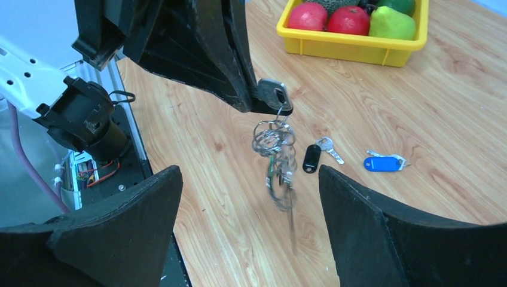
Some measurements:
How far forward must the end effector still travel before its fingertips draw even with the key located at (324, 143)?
17.4 cm.

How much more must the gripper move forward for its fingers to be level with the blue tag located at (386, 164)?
12.8 cm.

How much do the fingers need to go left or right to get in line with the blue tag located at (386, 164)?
Right 19.9 cm.

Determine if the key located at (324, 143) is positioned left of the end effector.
No.

